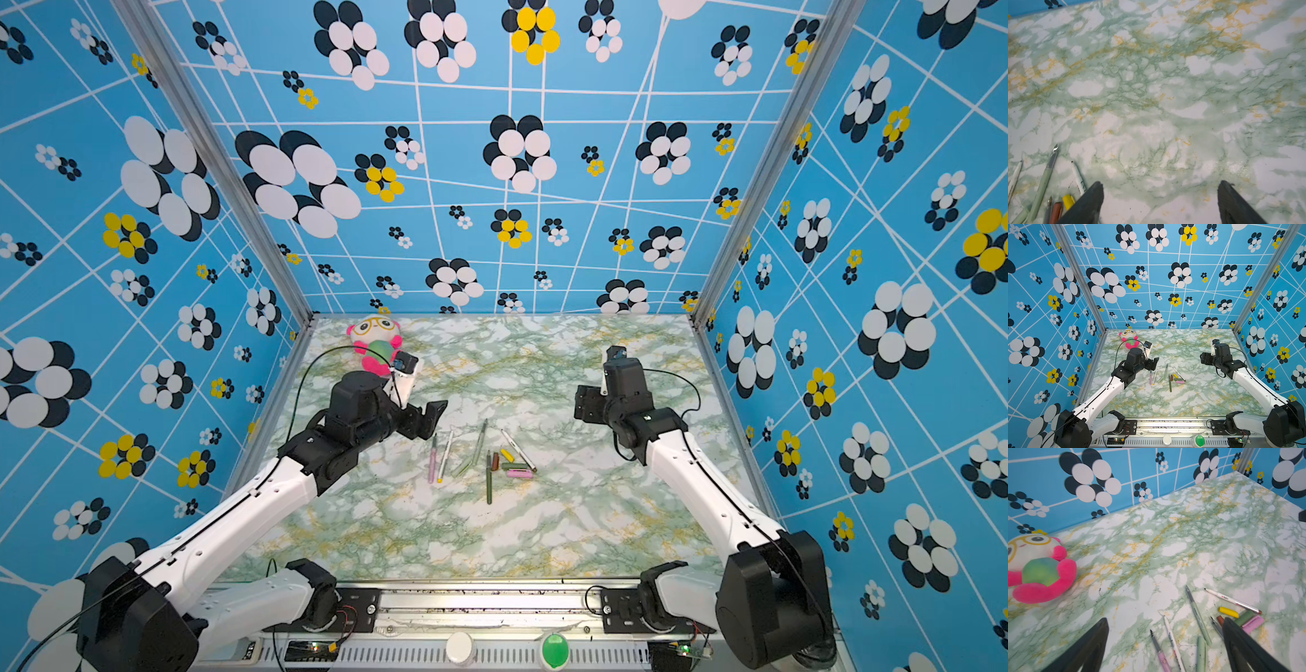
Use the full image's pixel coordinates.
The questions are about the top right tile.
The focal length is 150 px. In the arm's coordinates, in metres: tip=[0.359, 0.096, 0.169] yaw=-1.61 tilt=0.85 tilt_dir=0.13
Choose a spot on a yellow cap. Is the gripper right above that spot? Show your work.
Yellow cap: at (1068, 201)
Spot straight below the gripper: (1176, 173)
Error right in the image: about -0.042 m
Error up in the image: about -0.003 m
Image right, in the arm's axes = (cos(yaw), sin(yaw)) = (cos(-1.61), sin(-1.61)) = (-0.039, -0.999)
Image up, in the arm's axes = (-sin(yaw), cos(yaw)) = (0.999, -0.039)
Move = error right * image right + error up * image up = -0.042 * (-0.039, -0.999) + (-0.003) * (0.999, -0.039) = (-0.001, 0.042) m
Target = tip + move = (0.359, 0.096) + (-0.001, 0.042) = (0.358, 0.138) m
Length of the move = sqrt((-0.001)^2 + 0.042^2) = 0.042 m
Lined up (within 0.02 m)? 0.042 >= 0.02, so no
